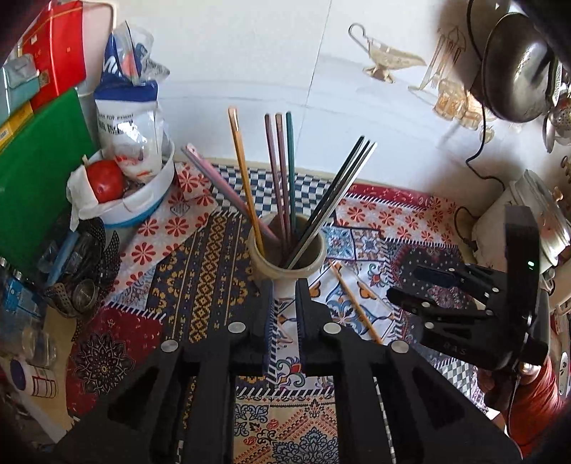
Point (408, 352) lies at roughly 6 cm from the camera.
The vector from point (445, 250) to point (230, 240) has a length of 46 cm.
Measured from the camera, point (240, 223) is 37 cm away.
